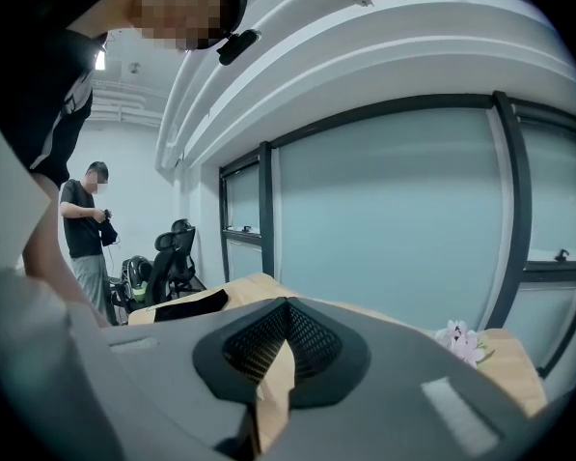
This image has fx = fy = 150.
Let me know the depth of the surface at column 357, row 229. Approximately 81.0 cm.
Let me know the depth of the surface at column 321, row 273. Approximately 100.6 cm.
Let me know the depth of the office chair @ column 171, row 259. Approximately 113.1 cm.
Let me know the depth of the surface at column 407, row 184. Approximately 59.9 cm.
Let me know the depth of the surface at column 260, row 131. Approximately 94.8 cm.
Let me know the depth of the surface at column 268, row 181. Approximately 118.2 cm.
